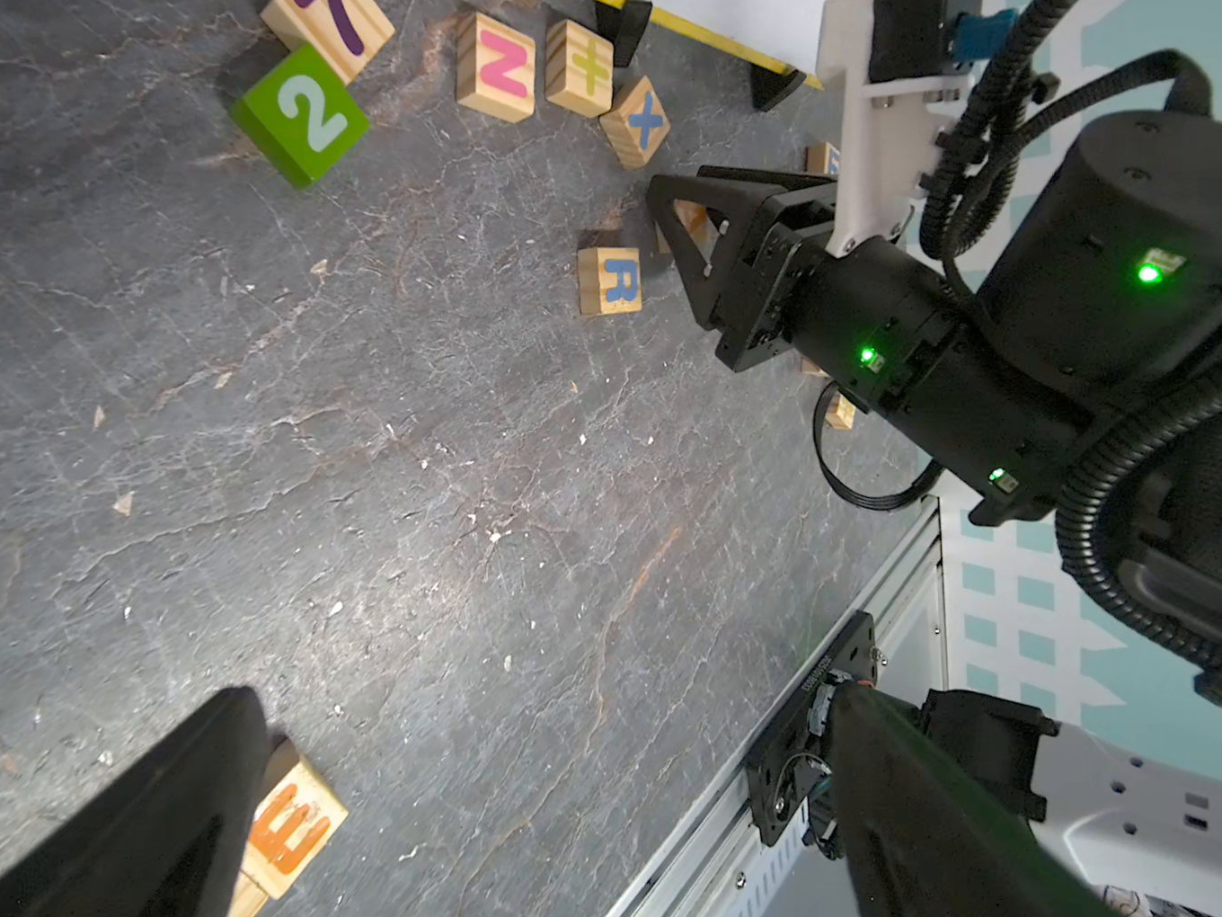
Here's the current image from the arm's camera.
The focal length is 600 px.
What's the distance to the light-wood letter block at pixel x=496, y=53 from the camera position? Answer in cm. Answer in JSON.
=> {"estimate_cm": 23.9}
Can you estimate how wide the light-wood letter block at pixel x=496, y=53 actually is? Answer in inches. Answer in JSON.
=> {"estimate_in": 1.3}
